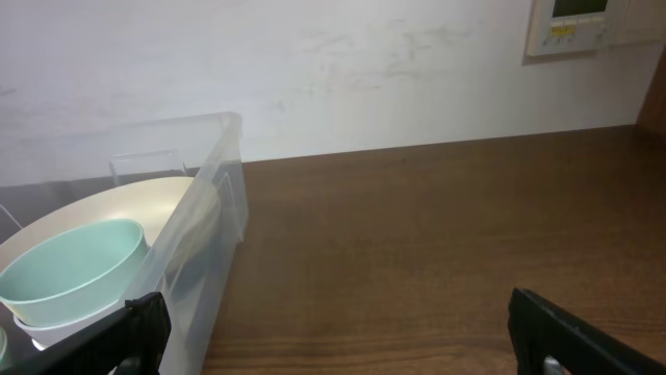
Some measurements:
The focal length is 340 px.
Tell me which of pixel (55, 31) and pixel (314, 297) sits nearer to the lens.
Pixel (314, 297)

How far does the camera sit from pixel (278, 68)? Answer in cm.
55.3 centimetres

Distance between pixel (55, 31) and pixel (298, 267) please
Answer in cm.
53.6 centimetres

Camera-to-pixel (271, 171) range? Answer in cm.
58.9 centimetres

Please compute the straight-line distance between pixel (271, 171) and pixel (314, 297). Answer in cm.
30.6 centimetres

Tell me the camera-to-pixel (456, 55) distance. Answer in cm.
54.2 centimetres

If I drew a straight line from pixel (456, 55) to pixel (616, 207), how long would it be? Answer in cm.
30.9 centimetres

